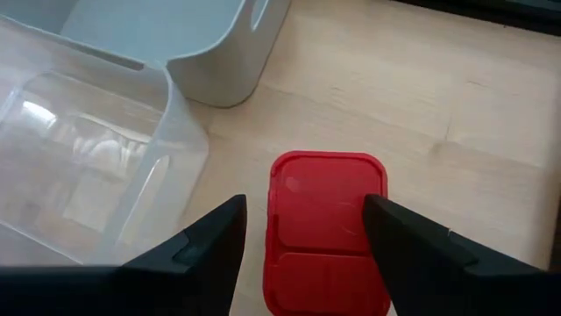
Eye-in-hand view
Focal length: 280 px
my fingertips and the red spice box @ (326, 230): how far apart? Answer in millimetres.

roughly 13 mm

